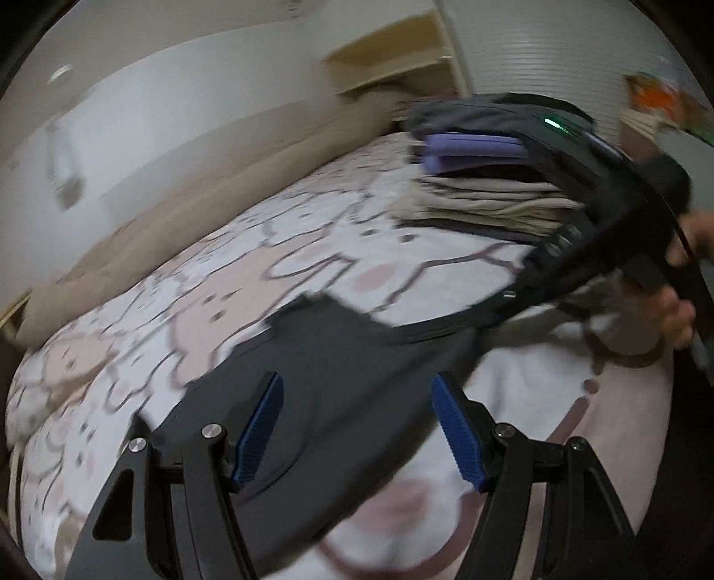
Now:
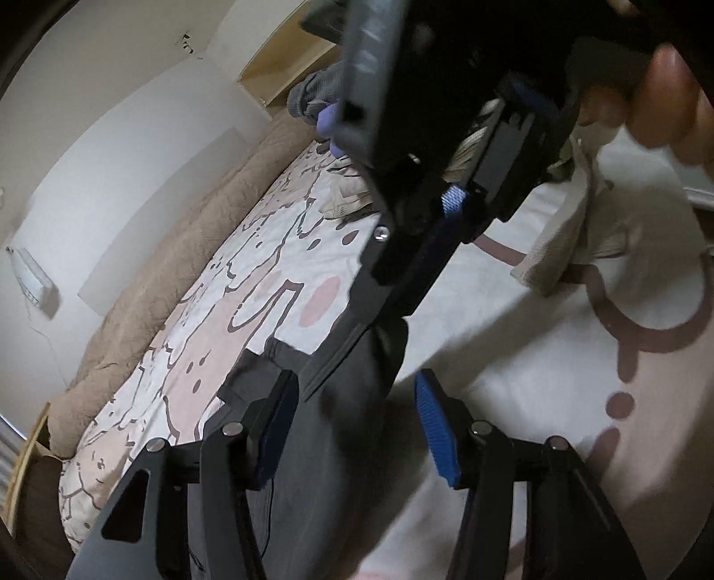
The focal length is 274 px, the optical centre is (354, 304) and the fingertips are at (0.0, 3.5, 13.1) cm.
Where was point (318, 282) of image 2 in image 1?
[374, 263]
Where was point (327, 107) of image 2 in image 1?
[441, 134]
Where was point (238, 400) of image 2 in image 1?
[287, 333]
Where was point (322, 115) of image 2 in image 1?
[435, 139]
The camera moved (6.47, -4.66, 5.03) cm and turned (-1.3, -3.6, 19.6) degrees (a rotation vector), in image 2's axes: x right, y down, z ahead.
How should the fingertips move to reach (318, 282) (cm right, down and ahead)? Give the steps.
Match in image 1: (374, 263)
Lens distortion: small
Without the rotation = (374, 263) rotated by (1.3, 3.6, -19.6) degrees = (375, 249)
Shift in x = 375 - 318 = 57 px
Pixels from centre = 375 - 354 = 21 px
Depth = (focal length * move right - pixels from centre * move ahead) / shift = (274 * 6.47 - 21 * 5.03) / 57 = (1772.78 - 105.63) / 57 = 1667.15 / 57 = 29.2 cm
Right of the camera = (x - centre x) * depth / focal length = (318 - 354) * 29.2 / 274 = -3.8 cm
Down from the camera = (y - centre y) * depth / focal length = (282 - 304) * 29.2 / 274 = -2.3 cm
From the fingertips = (right, down, depth) - fingertips = (-3.8, -2.3, 29.2) - (0.0, 3.5, 13.1) = (-3.8, -5.8, 16.1) cm
Would closing now pinch that exact spot? no
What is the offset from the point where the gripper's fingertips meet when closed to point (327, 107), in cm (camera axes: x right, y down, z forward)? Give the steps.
Match in image 1: (441, 134)
Lens distortion: too large to triangulate
Depth ~ 19.8 cm
Right of the camera ~ -2.4 cm
Down from the camera ~ -17.8 cm
From the fingertips = (right, down, depth) - fingertips = (-2.4, -17.8, 19.8) - (0.0, 3.5, 13.1) = (-2.4, -21.3, 6.7) cm
Would closing now pinch that exact spot? no
